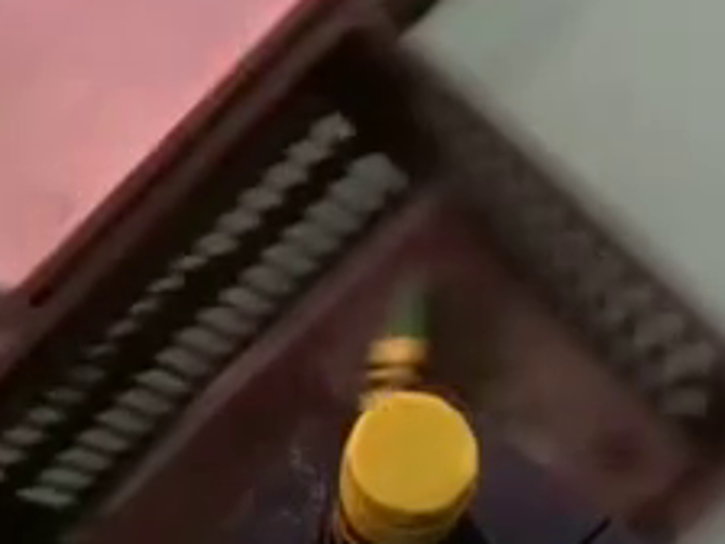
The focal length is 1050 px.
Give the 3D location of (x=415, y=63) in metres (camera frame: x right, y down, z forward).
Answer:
(0.009, -0.039, 0.196)

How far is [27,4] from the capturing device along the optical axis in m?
1.531

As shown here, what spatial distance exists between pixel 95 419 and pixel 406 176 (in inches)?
3.55

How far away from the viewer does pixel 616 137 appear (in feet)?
0.767

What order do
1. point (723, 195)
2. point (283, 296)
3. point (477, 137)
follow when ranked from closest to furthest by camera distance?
point (477, 137) → point (723, 195) → point (283, 296)

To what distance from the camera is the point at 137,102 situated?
1.374 meters

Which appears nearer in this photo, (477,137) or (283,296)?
(477,137)

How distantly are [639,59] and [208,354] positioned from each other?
116 millimetres

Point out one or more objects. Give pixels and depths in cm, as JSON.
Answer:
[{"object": "yellow crayon", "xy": [399, 490], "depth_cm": 7.8}, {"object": "dark bin", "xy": [169, 386], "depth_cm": 24.2}]

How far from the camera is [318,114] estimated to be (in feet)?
0.705

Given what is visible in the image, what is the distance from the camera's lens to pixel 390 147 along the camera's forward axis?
23.1 cm

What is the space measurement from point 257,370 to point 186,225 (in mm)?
50

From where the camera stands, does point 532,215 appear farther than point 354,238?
No

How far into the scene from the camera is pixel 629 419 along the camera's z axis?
8.38 inches

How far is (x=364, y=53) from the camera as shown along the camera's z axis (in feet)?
0.671

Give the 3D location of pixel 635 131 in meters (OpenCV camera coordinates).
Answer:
(0.058, -0.030, 0.233)

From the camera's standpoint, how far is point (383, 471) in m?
0.079

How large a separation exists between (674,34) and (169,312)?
4.93 inches
